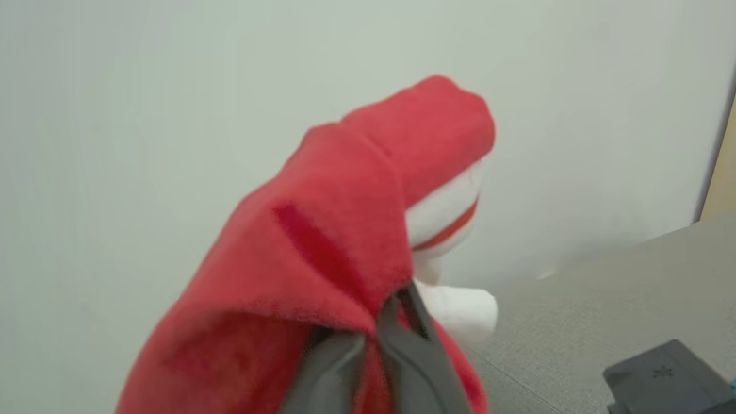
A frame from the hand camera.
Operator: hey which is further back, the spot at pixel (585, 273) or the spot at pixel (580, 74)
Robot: The spot at pixel (580, 74)
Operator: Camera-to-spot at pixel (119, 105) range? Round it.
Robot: 52cm
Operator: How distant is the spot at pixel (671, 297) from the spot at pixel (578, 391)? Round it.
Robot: 26cm
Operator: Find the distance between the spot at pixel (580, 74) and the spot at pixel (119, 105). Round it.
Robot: 88cm
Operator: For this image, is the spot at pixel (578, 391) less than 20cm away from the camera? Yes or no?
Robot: No
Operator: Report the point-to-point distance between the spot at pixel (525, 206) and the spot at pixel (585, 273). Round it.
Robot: 27cm
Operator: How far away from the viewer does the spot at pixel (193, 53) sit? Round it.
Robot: 55cm
